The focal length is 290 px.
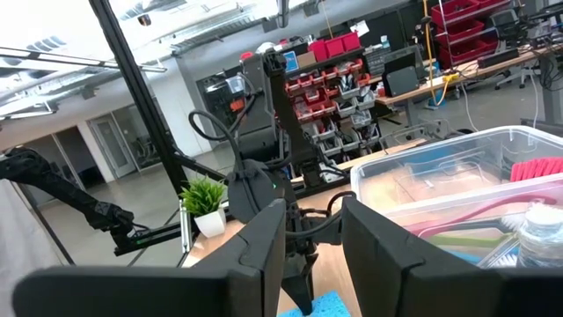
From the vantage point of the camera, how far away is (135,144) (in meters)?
5.043

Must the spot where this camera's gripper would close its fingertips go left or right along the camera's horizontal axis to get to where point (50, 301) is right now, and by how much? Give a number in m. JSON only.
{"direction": "left", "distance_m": 0.040}

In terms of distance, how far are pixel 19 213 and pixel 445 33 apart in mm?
5454

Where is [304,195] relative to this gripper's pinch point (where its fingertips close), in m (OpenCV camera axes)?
(0.051, 0.083, 0.692)

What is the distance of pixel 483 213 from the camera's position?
298 millimetres

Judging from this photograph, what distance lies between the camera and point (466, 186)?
0.443 m

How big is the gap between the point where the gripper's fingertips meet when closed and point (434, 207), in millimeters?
241

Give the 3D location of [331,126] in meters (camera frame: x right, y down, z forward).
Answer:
(0.411, -0.284, 2.413)

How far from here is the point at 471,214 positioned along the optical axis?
0.300m

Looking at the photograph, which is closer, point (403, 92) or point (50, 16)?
point (403, 92)

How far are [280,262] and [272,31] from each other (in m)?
5.490

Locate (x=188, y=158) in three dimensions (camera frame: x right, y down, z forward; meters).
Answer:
(-0.259, -0.005, 0.779)

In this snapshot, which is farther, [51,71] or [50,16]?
[51,71]

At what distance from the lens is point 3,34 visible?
10.857 ft

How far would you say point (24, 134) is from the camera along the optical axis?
4.786m

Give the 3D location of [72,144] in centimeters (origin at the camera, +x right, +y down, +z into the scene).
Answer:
(-361.2, -25.8, 482.6)

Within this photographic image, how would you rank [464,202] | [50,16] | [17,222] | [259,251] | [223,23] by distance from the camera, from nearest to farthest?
[259,251]
[464,202]
[17,222]
[50,16]
[223,23]

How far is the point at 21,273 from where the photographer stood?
195.2 centimetres

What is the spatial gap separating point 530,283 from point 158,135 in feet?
2.650

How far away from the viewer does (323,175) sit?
0.819 m

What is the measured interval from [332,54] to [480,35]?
3.214m

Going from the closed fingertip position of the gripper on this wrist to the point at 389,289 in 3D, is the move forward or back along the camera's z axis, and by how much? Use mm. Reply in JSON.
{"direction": "back", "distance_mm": 43}

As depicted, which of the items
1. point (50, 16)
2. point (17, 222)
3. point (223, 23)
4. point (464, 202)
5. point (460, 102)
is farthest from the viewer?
point (223, 23)

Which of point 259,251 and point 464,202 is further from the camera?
point 464,202

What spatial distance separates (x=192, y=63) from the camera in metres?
5.264

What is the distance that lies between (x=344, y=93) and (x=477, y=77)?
1.024 meters

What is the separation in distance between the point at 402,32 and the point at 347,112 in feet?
10.460
